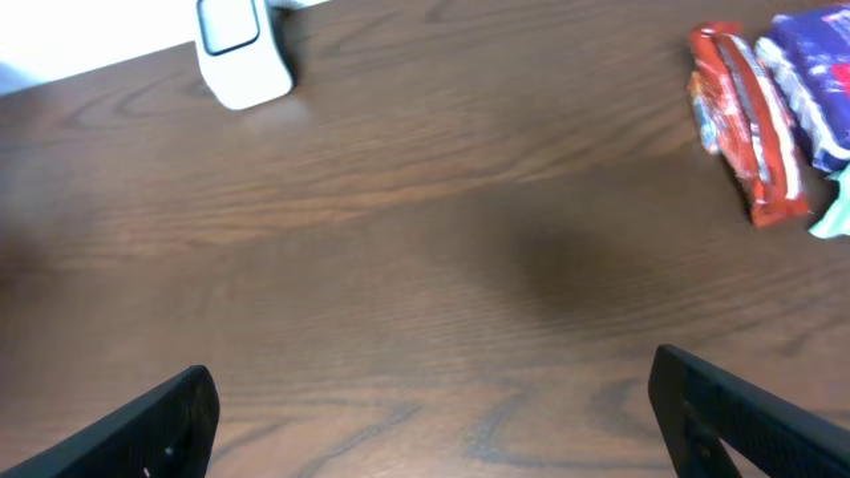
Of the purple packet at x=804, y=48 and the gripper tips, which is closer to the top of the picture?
The purple packet at x=804, y=48.
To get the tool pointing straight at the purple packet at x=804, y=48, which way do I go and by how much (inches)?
Right 11.6 inches / up 2.6 inches.
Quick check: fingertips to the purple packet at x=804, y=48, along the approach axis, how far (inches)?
Approximately 11.5 inches.
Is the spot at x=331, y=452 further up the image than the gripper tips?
No.
